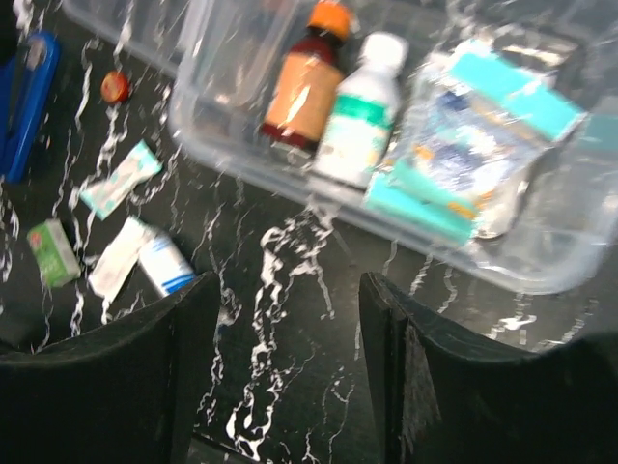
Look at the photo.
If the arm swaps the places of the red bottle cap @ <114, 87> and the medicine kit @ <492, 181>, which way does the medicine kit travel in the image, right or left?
Left
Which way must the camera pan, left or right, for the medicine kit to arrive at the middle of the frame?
Right
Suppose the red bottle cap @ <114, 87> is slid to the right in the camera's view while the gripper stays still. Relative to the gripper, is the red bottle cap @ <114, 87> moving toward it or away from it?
Toward it
